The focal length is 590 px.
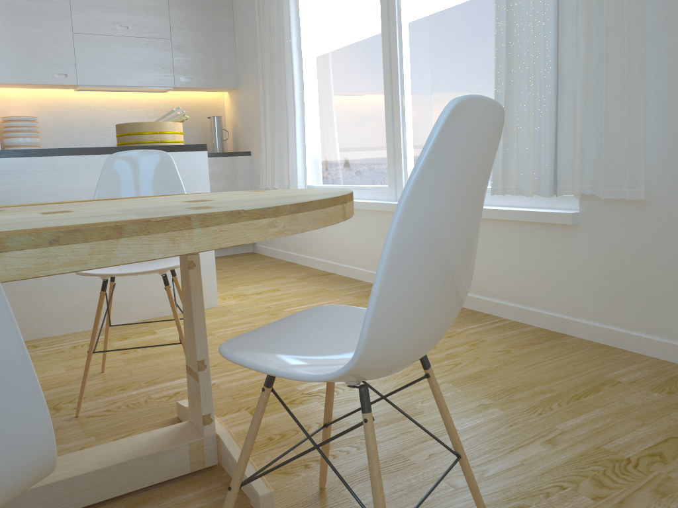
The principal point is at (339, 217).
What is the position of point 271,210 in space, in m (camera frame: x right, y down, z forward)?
(-0.14, -0.01, 1.18)

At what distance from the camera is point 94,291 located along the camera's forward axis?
3079 mm

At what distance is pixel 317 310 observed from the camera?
4.36ft

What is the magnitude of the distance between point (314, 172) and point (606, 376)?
2912 millimetres

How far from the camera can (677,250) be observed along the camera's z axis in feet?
7.02

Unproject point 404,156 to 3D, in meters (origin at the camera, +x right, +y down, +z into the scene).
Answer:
(0.40, -0.37, 3.59)

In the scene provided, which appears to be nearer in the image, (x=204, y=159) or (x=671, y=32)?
(x=671, y=32)

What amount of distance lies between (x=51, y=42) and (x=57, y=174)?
228cm

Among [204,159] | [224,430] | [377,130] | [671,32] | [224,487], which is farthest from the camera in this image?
[377,130]

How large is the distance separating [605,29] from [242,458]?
79.5 inches

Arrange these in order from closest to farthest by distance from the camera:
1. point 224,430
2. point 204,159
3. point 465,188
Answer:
point 465,188 → point 224,430 → point 204,159

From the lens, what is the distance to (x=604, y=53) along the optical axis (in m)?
2.24

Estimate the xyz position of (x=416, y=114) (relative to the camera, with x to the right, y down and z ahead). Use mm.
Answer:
(462, -612, 3478)

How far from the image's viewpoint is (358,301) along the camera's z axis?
339 centimetres

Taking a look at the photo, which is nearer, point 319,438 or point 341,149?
point 319,438

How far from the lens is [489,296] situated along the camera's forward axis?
2.97 meters

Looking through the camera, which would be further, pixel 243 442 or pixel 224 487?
pixel 243 442

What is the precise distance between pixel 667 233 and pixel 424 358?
1472mm

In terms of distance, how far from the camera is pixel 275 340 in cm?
116

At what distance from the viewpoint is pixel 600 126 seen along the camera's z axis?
7.43 ft

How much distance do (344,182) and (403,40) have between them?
1.14 m

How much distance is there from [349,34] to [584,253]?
2.28 meters

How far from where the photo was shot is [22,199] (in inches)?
114
